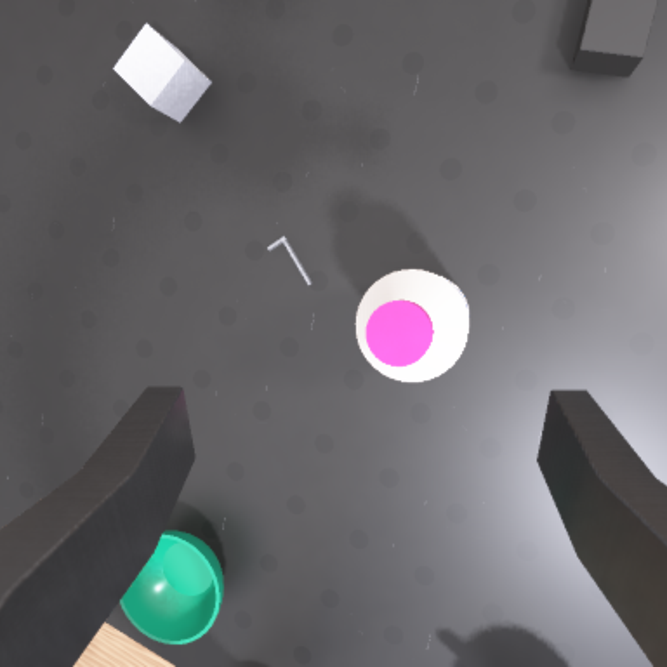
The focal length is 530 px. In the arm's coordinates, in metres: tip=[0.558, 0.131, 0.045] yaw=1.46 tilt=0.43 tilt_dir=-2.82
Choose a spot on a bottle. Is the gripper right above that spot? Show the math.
Bottle: pixel (410, 325)
Spot straight below the gripper: (417, 358)
Error right in the image ~ -0.003 m
Error up in the image ~ 0.015 m
Image right, in the arm's axes = (cos(yaw), sin(yaw)) = (cos(1.46), sin(1.46)) = (0.111, 0.994)
Image up, in the arm's axes = (-sin(yaw), cos(yaw)) = (-0.994, 0.111)
Move = error right * image right + error up * image up = -0.003 * (0.111, 0.994) + 0.015 * (-0.994, 0.111) = (-0.015, -0.001) m
Target = tip + move = (0.558, 0.131) + (-0.015, -0.001) = (0.543, 0.130) m
Length of the move = sqrt((-0.015)**2 + (-0.001)**2) = 0.015 m
Lined up (within 0.02 m)? 0.015 < 0.02, so yes
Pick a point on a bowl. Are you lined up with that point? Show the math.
Bowl: pixel (176, 591)
Spot straight below the gripper: (417, 358)
Error right in the image ~ -0.221 m
Error up in the image ~ -0.230 m
Image right, in the arm's axes = (cos(yaw), sin(yaw)) = (cos(1.46), sin(1.46)) = (0.111, 0.994)
Image up, in the arm's axes = (-sin(yaw), cos(yaw)) = (-0.994, 0.111)
Move = error right * image right + error up * image up = -0.221 * (0.111, 0.994) + (-0.230) * (-0.994, 0.111) = (0.204, -0.245) m
Target = tip + move = (0.558, 0.131) + (0.204, -0.245) = (0.762, -0.114) m
Length of the move = sqrt(0.204**2 + (-0.245)**2) = 0.319 m
Lined up (within 0.02 m)? 0.319 >= 0.02, so no
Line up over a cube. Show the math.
Cube: pixel (162, 73)
Spot straight below the gripper: (417, 358)
Error right in the image ~ -0.199 m
Error up in the image ~ 0.185 m
Image right, in the arm's axes = (cos(yaw), sin(yaw)) = (cos(1.46), sin(1.46)) = (0.111, 0.994)
Image up, in the arm's axes = (-sin(yaw), cos(yaw)) = (-0.994, 0.111)
Move = error right * image right + error up * image up = -0.199 * (0.111, 0.994) + 0.185 * (-0.994, 0.111) = (-0.206, -0.177) m
Target = tip + move = (0.558, 0.131) + (-0.206, -0.177) = (0.352, -0.046) m
Length of the move = sqrt((-0.206)**2 + (-0.177)**2) = 0.272 m
Lined up before moving (within 0.02 m)? 0.272 >= 0.02, so no
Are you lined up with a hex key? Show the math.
Hex key: pixel (292, 254)
Spot straight below the gripper: (417, 358)
Error right in the image ~ -0.114 m
Error up in the image ~ 0.057 m
Image right, in the arm's axes = (cos(yaw), sin(yaw)) = (cos(1.46), sin(1.46)) = (0.111, 0.994)
Image up, in the arm's axes = (-sin(yaw), cos(yaw)) = (-0.994, 0.111)
Move = error right * image right + error up * image up = -0.114 * (0.111, 0.994) + 0.057 * (-0.994, 0.111) = (-0.069, -0.107) m
Target = tip + move = (0.558, 0.131) + (-0.069, -0.107) = (0.489, 0.024) m
Length of the move = sqrt((-0.069)**2 + (-0.107)**2) = 0.127 m
Lined up (within 0.02 m)? 0.127 >= 0.02, so no
